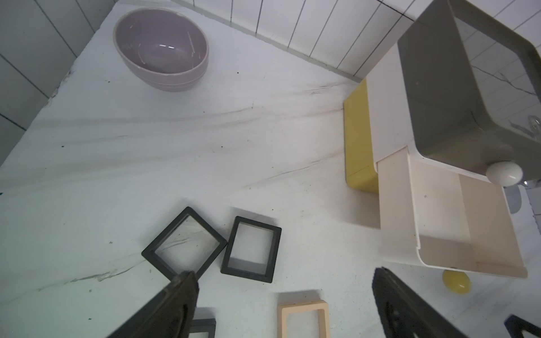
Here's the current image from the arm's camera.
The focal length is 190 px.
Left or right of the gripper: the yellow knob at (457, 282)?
It's right for the yellow knob at (457, 282).
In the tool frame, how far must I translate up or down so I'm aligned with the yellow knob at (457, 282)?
It's 23.0 cm down.
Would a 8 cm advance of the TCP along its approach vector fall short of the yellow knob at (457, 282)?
Yep
